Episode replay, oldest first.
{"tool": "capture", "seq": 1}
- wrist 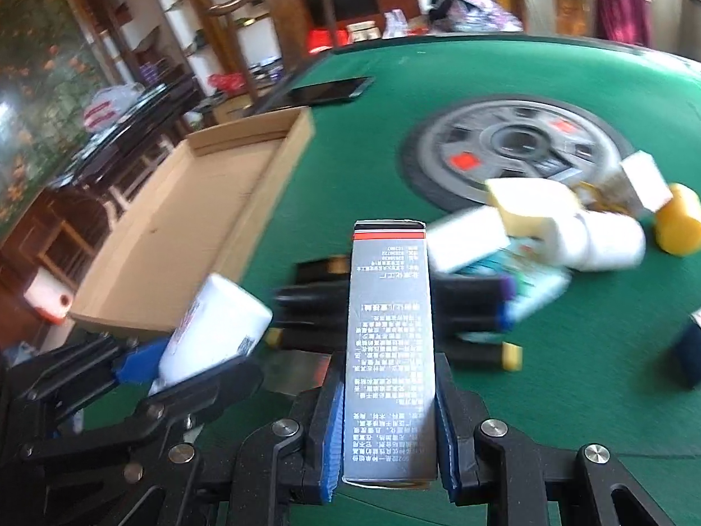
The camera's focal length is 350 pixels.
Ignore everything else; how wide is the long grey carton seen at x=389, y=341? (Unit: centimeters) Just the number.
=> 2.6
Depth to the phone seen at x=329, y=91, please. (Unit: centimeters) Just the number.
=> 45.9
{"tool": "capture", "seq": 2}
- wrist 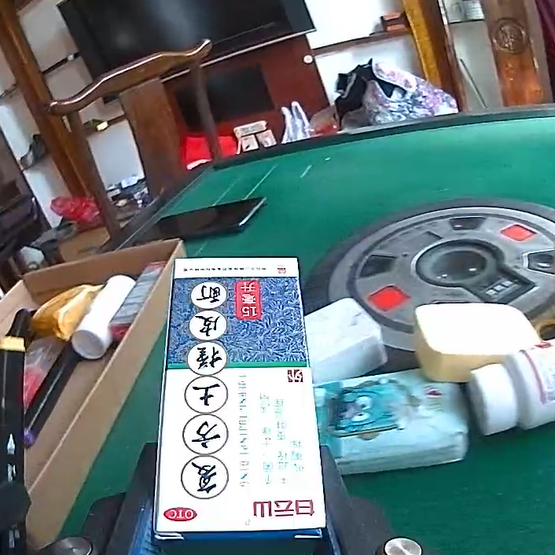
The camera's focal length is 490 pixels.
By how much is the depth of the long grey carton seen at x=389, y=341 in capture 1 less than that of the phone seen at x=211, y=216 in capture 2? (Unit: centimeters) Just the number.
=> 44.9
